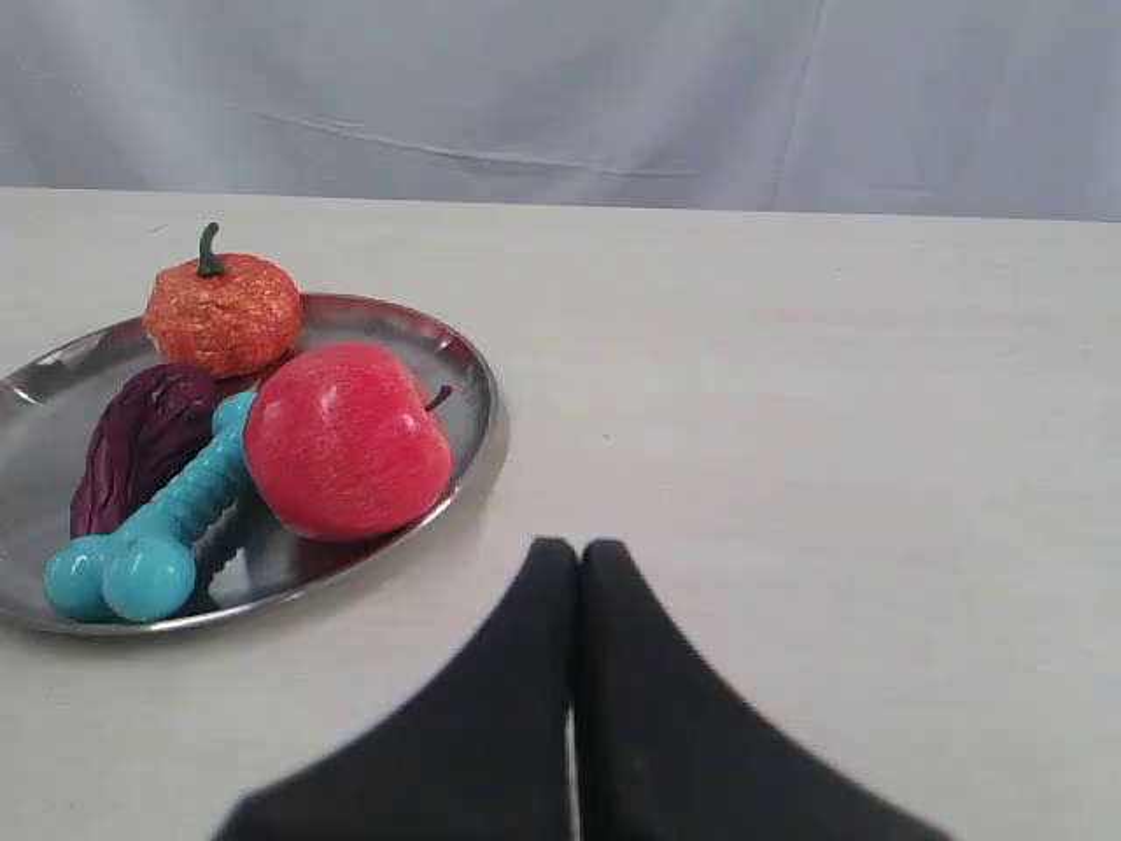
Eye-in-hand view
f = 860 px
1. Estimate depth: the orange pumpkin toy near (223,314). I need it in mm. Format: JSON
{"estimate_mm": 462}
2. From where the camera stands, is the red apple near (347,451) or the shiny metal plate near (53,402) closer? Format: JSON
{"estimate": "red apple"}
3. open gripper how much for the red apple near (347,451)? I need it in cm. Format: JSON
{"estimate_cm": 7.4}
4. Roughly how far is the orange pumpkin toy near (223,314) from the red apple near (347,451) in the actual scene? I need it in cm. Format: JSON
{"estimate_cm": 17.0}
